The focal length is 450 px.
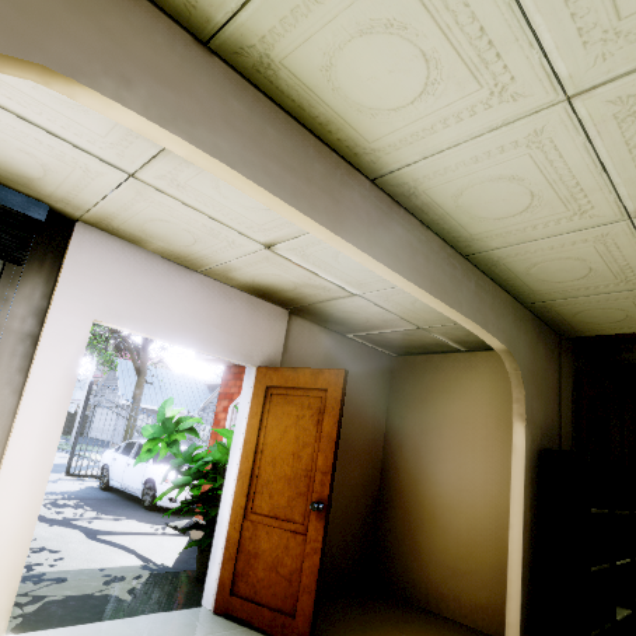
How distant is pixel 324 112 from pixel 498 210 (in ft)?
3.67

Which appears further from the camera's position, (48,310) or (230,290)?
(230,290)

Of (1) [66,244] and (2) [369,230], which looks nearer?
(2) [369,230]

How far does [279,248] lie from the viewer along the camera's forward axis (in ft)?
10.7

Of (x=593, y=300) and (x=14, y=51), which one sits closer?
(x=14, y=51)

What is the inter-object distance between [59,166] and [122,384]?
3318 centimetres

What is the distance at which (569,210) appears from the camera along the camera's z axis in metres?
2.37

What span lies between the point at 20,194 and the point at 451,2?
284cm

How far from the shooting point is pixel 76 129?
230 cm

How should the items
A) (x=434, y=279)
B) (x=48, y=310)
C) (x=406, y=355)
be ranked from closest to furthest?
(x=434, y=279), (x=48, y=310), (x=406, y=355)

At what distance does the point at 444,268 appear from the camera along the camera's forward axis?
9.26ft

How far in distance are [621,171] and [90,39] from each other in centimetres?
216

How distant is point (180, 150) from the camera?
1691 mm

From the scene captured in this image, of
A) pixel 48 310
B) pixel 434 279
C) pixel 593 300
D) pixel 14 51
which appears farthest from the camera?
pixel 593 300

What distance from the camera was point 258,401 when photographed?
13.4 feet

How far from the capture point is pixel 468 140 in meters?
2.01

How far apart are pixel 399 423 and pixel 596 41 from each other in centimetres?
451

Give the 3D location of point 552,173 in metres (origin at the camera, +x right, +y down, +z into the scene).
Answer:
(1.10, -0.67, 2.12)

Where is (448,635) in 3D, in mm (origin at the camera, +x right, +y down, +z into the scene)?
(1173, 2839, 3832)

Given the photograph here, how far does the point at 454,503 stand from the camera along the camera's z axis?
463 centimetres

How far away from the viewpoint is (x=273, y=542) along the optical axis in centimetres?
356

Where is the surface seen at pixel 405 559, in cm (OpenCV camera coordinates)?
(98, 269, 481)

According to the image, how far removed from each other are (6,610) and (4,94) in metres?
2.93
